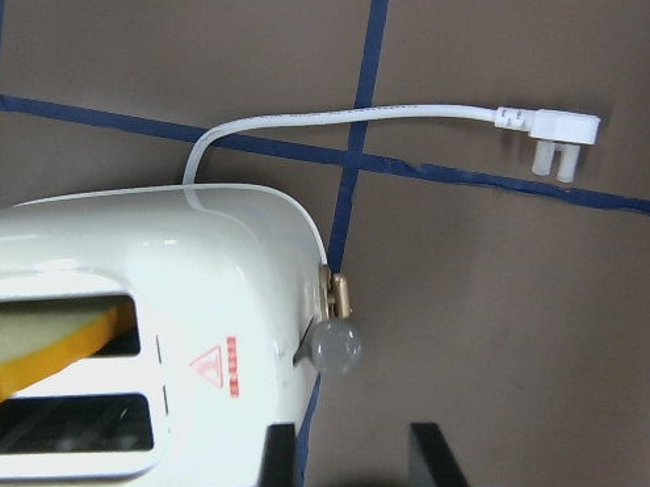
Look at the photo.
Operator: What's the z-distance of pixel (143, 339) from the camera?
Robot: 0.238 metres.
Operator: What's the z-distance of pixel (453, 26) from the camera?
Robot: 0.360 metres.
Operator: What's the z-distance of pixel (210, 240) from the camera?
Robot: 0.235 metres.
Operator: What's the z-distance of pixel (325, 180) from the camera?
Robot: 0.381 metres.
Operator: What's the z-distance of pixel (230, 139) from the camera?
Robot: 0.383 metres.
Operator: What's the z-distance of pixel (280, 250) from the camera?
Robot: 0.266 metres.
